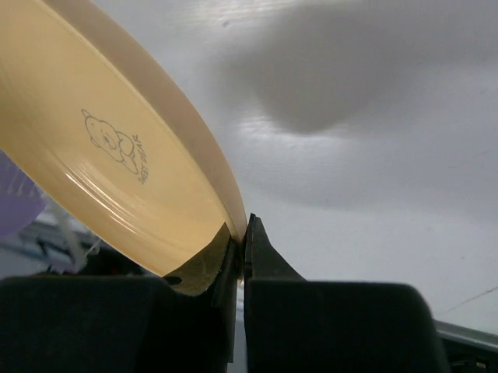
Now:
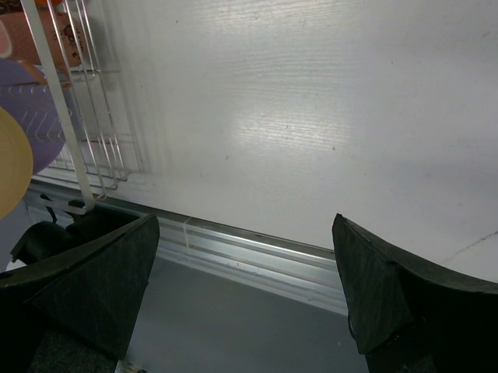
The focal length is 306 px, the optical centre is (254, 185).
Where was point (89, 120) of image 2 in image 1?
hidden
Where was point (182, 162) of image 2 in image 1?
hidden
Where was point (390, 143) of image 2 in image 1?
[386, 197]
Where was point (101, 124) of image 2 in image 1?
hidden
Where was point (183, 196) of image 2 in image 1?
hidden
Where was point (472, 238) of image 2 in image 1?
[478, 290]
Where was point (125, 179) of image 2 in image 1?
hidden
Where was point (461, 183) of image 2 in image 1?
[464, 238]
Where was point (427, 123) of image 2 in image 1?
[424, 178]
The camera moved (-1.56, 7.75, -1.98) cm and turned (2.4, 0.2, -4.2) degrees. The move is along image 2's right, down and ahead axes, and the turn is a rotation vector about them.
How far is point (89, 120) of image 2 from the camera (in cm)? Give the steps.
Match in image 1: hidden, so can't triangulate
Estimated depth: about 51.9 cm
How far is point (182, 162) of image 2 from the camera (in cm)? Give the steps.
Match in image 1: hidden, so can't triangulate
Estimated depth: about 46.0 cm
